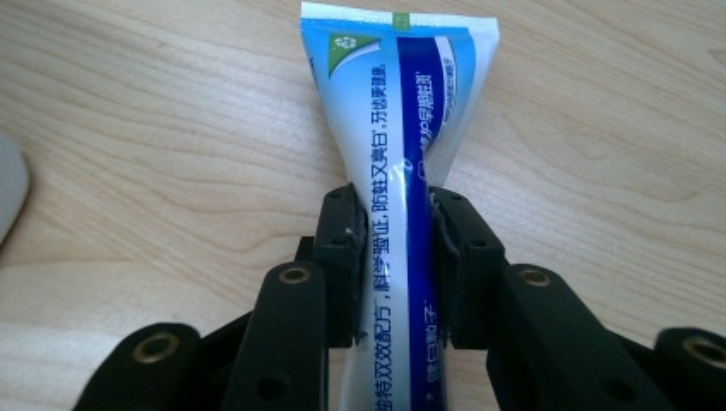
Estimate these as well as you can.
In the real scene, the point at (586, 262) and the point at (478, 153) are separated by 5.3 cm, point to point.
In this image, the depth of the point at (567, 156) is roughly 13.5 cm.
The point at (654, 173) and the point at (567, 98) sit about 4.2 cm from each other.
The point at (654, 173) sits 13.6 cm from the camera.
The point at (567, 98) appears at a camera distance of 13.9 cm.
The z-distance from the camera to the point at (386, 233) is 8.6 cm.
